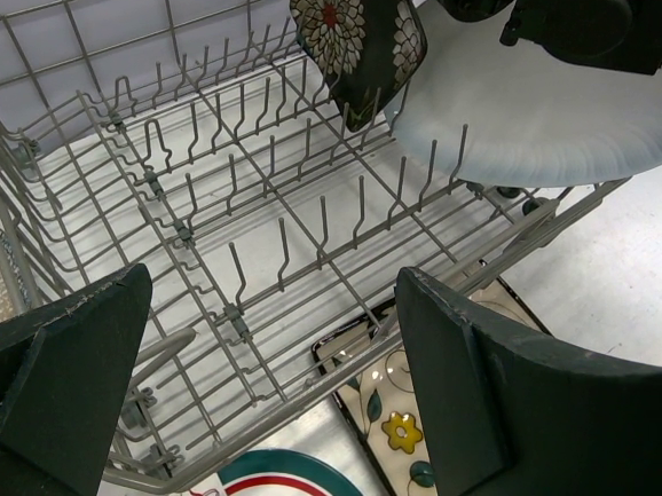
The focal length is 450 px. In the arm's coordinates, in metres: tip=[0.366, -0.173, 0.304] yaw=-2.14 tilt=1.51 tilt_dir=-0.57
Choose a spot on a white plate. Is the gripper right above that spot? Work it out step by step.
White plate: at (551, 123)
Where the gripper would land: (268, 440)
Error right in the picture ≈ 0.245 m
Error up in the picture ≈ 0.234 m
Picture right, in the arm's axes = (cos(yaw), sin(yaw)) = (cos(-2.14), sin(-2.14)) = (-0.539, -0.842)
Picture up, in the arm's axes = (-sin(yaw), cos(yaw)) = (0.842, -0.539)
Move = error right × picture right + error up × picture up = 0.245 × (-0.539, -0.842) + 0.234 × (0.842, -0.539) = (0.065, -0.332) m
Goal = tip + move = (0.366, -0.173) + (0.065, -0.332) = (0.431, -0.505) m
Length of the move = √(0.065² + (-0.332)²) = 0.338 m
Lined up (within 0.02 m)? 0.338 ≥ 0.02, so no
